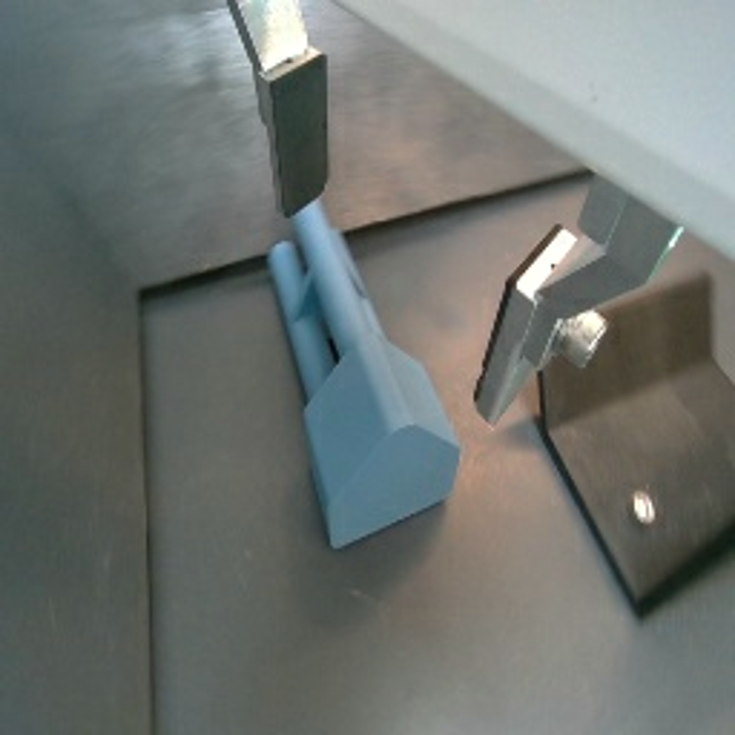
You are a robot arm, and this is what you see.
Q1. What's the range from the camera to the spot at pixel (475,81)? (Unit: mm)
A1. 73

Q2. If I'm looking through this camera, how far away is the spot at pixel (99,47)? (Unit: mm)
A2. 263

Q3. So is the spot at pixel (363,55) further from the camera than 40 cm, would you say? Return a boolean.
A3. false

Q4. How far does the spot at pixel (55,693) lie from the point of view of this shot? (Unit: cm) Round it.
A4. 15

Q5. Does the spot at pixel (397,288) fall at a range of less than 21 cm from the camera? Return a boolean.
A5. false

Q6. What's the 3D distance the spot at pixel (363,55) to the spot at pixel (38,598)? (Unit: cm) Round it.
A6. 29

